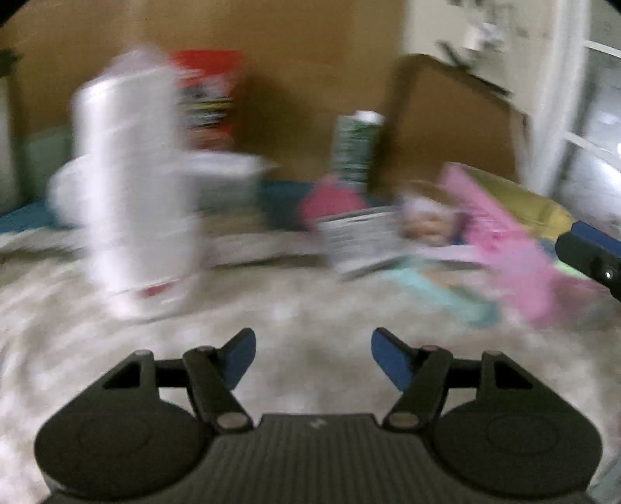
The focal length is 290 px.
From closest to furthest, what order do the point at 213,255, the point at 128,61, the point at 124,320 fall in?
the point at 128,61 → the point at 124,320 → the point at 213,255

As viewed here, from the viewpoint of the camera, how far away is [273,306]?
8.24 inches

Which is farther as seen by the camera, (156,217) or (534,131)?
(534,131)

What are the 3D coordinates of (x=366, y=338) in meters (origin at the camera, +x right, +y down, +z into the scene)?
(0.035, 0.051, 0.200)

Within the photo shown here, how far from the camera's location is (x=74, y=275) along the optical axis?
18.5 cm

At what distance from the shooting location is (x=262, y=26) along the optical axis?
31.1 centimetres

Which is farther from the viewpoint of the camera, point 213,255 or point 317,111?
point 317,111

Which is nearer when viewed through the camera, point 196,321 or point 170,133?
point 170,133

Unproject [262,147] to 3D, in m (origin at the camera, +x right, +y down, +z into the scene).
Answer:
(-0.091, -0.195, 0.440)

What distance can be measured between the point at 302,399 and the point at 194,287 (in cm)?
10.8

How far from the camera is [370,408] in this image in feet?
0.512

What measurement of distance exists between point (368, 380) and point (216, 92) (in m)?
0.332

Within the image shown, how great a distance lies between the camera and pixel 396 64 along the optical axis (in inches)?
15.11

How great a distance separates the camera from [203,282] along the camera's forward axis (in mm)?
215

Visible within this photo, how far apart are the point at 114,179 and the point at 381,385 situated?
201mm

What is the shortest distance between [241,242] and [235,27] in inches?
13.56

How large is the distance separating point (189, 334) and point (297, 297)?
87 mm

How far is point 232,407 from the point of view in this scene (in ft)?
0.211

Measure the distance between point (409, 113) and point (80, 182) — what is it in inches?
19.51

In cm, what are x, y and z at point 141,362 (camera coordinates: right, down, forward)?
(-5.8, 3.2, 7.9)

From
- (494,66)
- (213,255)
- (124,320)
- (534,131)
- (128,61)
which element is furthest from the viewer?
(534,131)

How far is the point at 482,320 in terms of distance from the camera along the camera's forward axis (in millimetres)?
221

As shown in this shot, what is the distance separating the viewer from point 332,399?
0.158 metres
